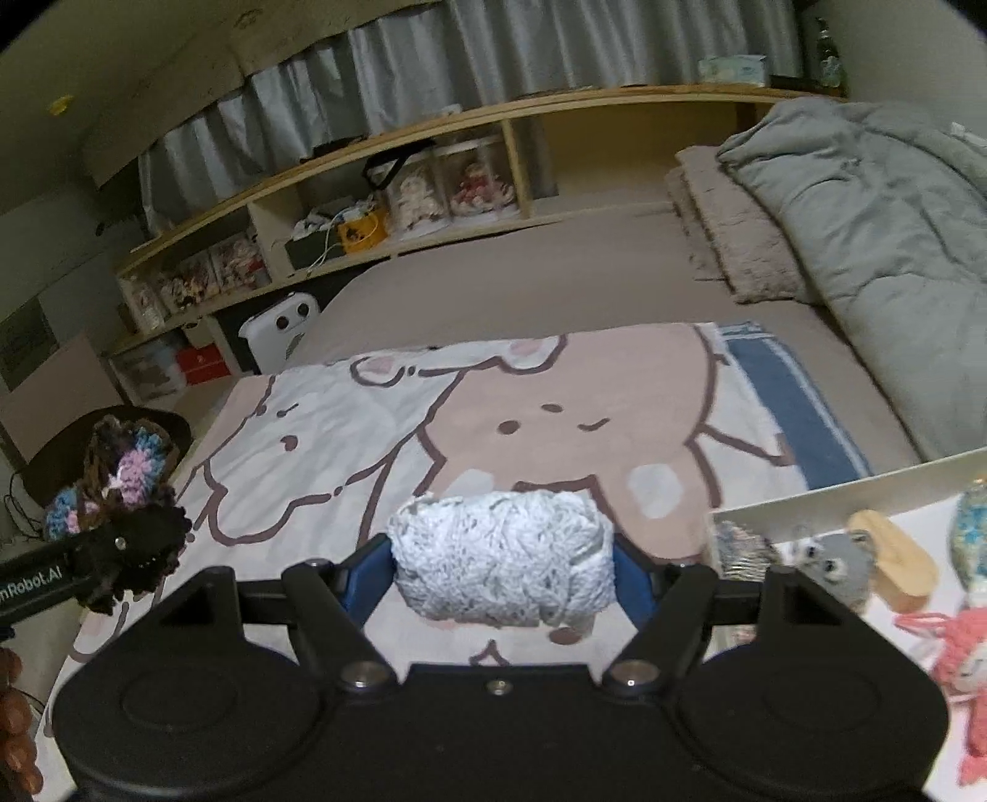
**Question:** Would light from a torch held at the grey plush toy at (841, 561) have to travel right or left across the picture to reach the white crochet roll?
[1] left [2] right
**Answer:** 1

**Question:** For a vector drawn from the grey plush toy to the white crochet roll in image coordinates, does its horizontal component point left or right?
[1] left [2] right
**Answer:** 1

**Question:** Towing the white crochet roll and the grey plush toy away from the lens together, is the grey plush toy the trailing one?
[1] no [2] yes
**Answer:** 1

